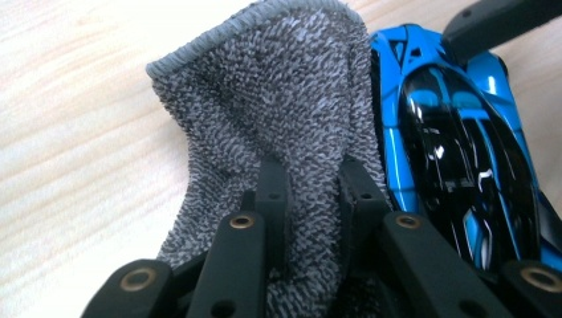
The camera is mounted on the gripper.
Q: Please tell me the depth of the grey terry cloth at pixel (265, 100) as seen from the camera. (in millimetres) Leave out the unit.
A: 84
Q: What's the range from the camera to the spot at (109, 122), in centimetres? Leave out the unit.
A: 12.4
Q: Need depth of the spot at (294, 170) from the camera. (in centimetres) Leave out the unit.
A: 8.3
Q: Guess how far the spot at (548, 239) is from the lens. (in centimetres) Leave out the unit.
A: 9.8
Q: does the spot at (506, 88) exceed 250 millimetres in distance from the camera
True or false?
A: False
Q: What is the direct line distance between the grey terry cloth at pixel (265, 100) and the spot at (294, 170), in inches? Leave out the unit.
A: 0.9
